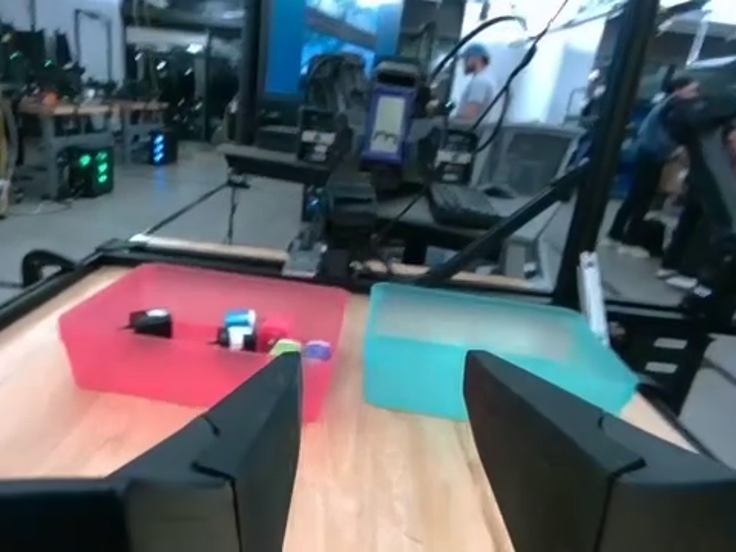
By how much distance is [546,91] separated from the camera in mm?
4820

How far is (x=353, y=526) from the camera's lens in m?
0.342

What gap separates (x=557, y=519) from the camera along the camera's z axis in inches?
2.85

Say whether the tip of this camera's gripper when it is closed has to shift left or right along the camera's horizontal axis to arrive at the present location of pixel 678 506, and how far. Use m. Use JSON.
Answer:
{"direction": "right", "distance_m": 0.028}

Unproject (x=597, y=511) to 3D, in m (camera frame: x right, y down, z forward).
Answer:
(0.029, 0.029, 0.063)

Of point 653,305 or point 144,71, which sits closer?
point 653,305

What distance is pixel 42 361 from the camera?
0.472m

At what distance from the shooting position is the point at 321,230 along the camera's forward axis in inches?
29.96

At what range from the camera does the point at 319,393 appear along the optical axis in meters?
0.433

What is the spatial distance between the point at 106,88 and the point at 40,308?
523.4 centimetres

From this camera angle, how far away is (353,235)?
775mm

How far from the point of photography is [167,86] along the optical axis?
5.160 metres

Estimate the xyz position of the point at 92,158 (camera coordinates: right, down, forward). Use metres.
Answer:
(-2.582, -1.101, 4.478)

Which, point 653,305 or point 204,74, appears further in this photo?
point 204,74

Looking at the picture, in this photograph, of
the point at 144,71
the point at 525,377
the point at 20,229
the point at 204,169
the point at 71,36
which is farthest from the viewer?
the point at 204,169

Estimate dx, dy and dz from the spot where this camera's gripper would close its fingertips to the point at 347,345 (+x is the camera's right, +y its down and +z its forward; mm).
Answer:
(-29, 63, 487)

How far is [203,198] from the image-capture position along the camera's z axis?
4639 mm

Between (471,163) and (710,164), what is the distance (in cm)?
50.0

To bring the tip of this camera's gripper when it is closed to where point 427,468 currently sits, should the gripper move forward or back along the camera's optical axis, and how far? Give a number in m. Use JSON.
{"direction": "forward", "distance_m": 0.301}

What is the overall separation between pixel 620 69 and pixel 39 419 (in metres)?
0.781

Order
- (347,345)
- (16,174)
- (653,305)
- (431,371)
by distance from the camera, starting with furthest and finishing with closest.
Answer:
(16,174)
(653,305)
(347,345)
(431,371)

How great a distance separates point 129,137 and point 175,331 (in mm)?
5424

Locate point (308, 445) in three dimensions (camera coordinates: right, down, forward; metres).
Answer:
(-0.051, 0.143, 0.416)

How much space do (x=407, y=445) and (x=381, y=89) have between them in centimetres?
34.6

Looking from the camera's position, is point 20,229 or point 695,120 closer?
point 695,120

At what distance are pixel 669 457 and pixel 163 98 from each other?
5905mm

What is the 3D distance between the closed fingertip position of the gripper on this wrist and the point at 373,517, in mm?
288
